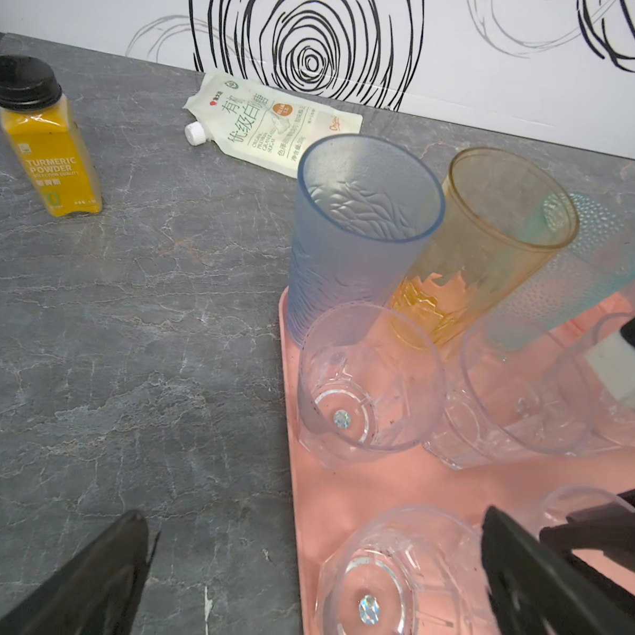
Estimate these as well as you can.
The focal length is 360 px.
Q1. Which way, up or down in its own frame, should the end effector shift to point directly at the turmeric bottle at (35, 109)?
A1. up

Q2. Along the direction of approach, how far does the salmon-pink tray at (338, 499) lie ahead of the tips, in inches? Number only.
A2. 4.2

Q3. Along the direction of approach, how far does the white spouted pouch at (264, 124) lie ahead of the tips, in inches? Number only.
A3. 16.4

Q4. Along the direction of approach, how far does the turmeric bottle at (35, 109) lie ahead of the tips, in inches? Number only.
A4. 8.9

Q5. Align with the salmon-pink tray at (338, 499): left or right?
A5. right

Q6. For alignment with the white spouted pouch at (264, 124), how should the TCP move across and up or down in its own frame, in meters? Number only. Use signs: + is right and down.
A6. (-0.056, -0.095)

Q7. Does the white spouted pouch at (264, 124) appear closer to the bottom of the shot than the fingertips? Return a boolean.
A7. False

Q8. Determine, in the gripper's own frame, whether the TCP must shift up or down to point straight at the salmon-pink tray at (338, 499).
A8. down

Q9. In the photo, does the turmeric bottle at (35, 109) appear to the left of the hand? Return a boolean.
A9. True

